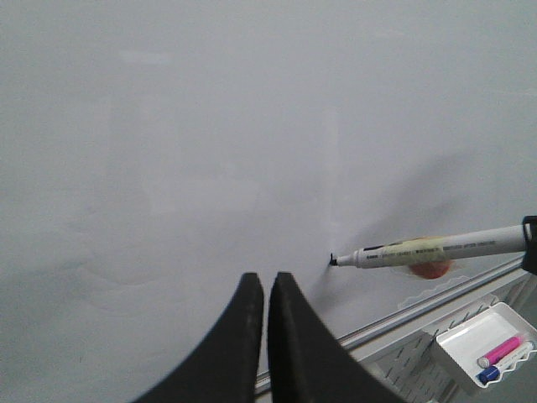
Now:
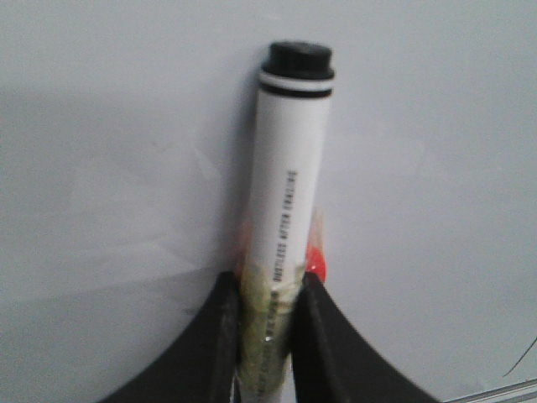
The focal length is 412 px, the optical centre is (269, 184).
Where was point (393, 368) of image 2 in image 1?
on the gripper
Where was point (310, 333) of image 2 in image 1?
on the gripper
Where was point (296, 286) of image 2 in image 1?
moved
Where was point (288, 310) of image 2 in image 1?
moved
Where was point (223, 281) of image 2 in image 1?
on the gripper
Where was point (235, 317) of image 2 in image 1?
on the gripper
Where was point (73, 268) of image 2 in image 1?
[34, 274]
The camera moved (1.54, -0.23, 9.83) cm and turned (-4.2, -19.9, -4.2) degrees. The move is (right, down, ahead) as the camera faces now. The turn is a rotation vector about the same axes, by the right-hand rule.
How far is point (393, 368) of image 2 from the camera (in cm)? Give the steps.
Same point in image 1: it moves with the camera, so can't triangulate
Depth by eye ~ 7.0 cm
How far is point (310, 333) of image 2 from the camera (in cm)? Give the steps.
Same point in image 1: it moves with the camera, so can't triangulate
Depth by eye ~ 8.6 cm
